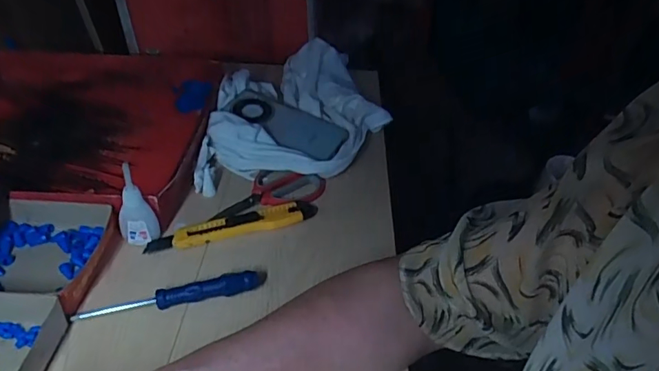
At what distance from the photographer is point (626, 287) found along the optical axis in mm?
251

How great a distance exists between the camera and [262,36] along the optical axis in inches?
38.31

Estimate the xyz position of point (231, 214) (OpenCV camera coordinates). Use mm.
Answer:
(-106, 31, 540)

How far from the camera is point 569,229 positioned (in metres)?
0.287

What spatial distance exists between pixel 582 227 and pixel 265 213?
0.330 m

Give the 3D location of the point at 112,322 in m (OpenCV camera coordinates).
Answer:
(-0.182, 0.115, 0.421)

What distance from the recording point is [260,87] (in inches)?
28.03

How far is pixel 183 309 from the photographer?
17.21 inches

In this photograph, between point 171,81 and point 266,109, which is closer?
point 266,109

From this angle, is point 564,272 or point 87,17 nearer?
point 564,272

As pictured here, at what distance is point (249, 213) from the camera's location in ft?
1.718

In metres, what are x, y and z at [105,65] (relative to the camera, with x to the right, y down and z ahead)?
(-0.325, -0.173, 0.736)

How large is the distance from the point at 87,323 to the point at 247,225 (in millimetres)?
168

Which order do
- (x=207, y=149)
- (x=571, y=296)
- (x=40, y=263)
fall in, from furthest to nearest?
(x=207, y=149) → (x=40, y=263) → (x=571, y=296)

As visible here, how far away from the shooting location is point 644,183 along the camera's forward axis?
25.0cm

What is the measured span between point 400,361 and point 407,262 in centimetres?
7.8

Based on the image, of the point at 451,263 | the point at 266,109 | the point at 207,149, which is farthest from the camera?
the point at 266,109

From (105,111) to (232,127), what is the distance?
0.640 feet

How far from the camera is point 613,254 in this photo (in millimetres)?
259

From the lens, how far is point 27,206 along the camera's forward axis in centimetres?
49.5

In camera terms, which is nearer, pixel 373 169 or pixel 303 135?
pixel 303 135

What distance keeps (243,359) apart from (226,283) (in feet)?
0.473

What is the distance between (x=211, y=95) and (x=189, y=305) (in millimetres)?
380
